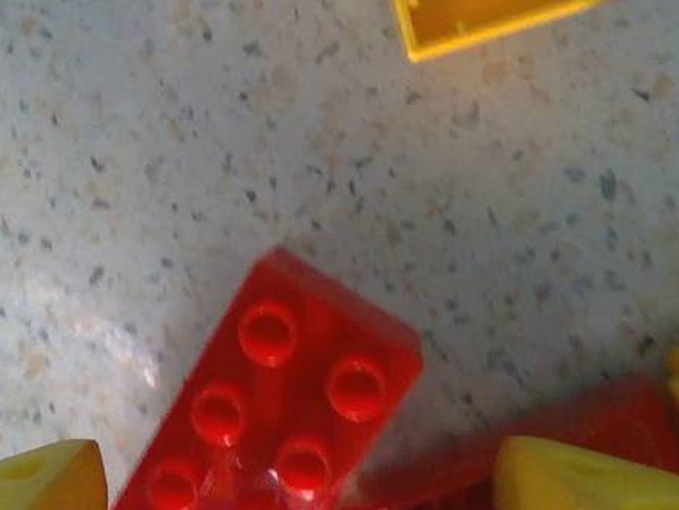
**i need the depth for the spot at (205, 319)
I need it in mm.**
117 millimetres

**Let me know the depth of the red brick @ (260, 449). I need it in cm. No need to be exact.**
10 centimetres

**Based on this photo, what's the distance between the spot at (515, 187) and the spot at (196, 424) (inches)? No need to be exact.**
3 inches

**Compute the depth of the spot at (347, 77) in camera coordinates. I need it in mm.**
108 millimetres

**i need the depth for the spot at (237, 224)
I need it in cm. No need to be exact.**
11 centimetres

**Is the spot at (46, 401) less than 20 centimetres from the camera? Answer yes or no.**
Yes

